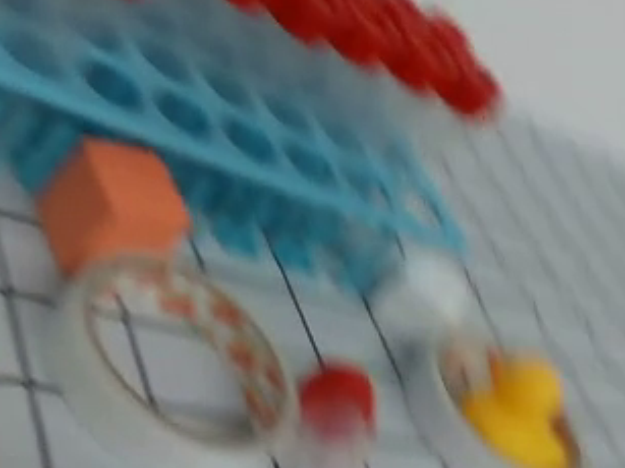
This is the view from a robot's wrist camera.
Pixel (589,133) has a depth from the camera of 97 cm.
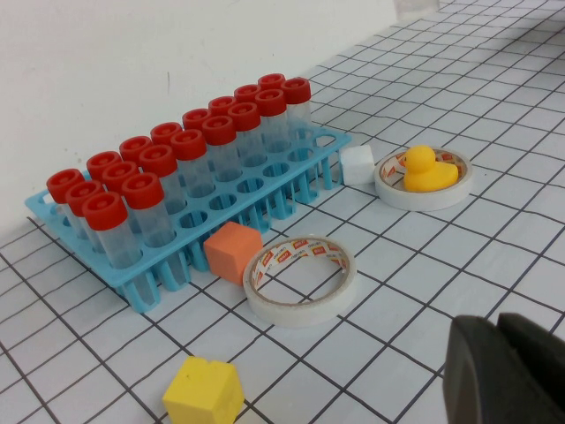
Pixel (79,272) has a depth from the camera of 51 cm.
